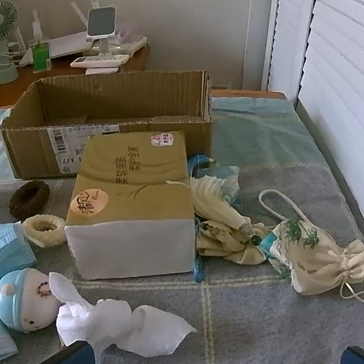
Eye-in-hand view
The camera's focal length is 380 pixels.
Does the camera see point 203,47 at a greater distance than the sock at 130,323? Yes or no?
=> yes
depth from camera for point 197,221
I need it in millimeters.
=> Close to 304 millimeters.
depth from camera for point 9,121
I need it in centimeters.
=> Point 9,121 sits about 39 centimeters away.
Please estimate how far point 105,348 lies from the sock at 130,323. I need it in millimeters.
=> That's roughly 25 millimeters.
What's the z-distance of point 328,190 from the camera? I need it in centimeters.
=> 38 centimeters from the camera.
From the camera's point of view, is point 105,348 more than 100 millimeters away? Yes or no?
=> yes
